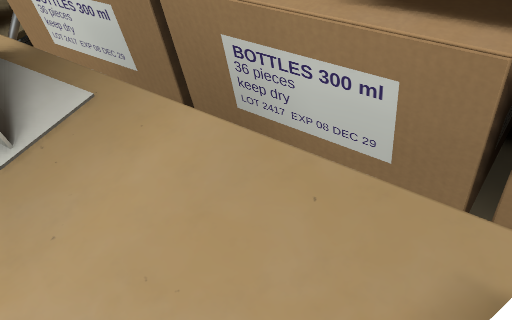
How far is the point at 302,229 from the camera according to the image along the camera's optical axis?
279 millimetres

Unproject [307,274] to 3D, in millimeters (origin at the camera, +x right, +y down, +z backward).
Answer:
(30, 66, -257)

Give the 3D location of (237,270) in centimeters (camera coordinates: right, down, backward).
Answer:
(-1.1, 6.6, -26.6)

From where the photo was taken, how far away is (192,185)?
31.9 centimetres

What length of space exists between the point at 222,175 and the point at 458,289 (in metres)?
0.167

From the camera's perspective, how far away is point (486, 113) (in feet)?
1.133

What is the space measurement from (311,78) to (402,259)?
0.228m

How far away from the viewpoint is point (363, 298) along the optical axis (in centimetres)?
24.2

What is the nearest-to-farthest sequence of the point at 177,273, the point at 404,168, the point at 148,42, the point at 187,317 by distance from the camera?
1. the point at 187,317
2. the point at 177,273
3. the point at 404,168
4. the point at 148,42

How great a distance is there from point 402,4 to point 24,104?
0.351 metres

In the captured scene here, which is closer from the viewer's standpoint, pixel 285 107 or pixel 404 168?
pixel 404 168

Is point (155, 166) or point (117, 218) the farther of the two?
point (155, 166)

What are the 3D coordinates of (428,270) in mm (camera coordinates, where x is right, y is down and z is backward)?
(96, 62, -248)

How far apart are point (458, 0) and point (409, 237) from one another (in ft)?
0.702

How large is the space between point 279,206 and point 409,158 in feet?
0.622

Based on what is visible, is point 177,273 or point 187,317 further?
point 177,273

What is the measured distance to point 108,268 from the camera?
28.0 cm

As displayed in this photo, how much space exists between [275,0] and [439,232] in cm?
25.5

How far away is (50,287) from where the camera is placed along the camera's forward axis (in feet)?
0.909

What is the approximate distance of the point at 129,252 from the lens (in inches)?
11.28

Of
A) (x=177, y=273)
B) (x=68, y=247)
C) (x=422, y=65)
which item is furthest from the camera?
(x=422, y=65)

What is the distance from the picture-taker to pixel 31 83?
1.451 feet

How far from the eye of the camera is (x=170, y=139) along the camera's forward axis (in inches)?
14.06
